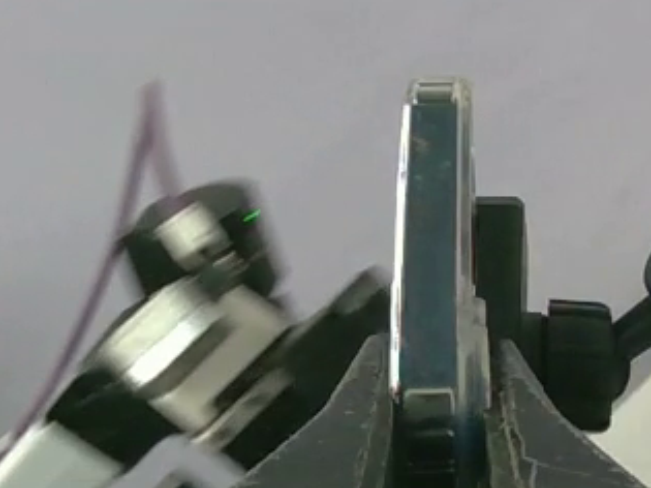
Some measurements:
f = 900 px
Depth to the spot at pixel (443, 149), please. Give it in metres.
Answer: About 0.134 m from the camera.
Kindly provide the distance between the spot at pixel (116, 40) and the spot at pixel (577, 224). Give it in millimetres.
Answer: Best guess: 475 mm.
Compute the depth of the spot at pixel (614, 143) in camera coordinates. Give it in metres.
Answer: 0.879 m from the camera.
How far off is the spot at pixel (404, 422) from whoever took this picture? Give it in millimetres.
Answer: Its depth is about 115 mm.
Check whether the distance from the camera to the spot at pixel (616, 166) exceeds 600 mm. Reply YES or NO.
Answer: YES.
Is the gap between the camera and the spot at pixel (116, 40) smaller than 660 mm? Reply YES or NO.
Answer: NO.
